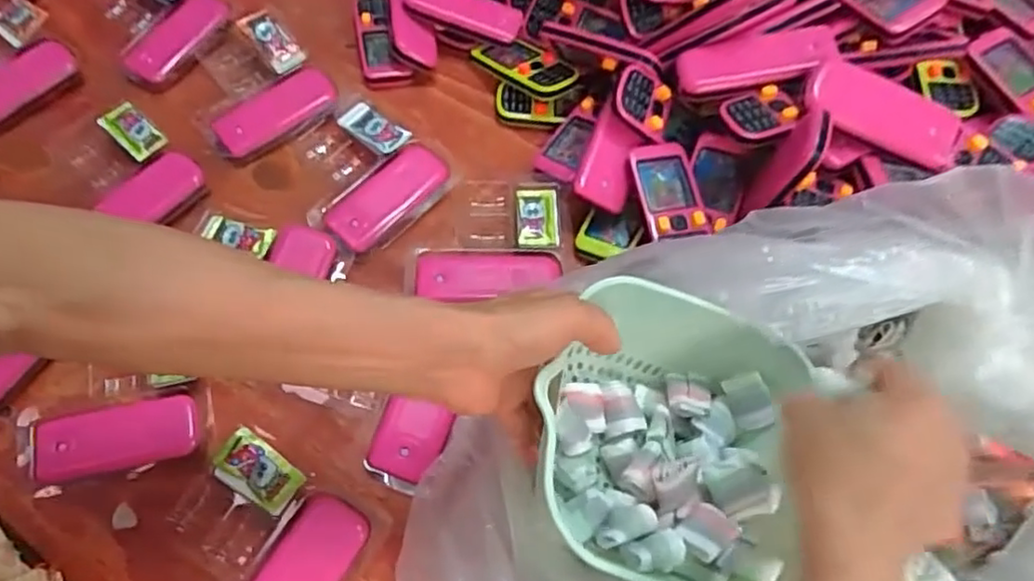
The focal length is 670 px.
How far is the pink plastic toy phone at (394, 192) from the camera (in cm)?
52.2
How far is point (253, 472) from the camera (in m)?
0.419
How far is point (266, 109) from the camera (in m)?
0.544
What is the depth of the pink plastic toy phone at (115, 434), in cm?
44.0
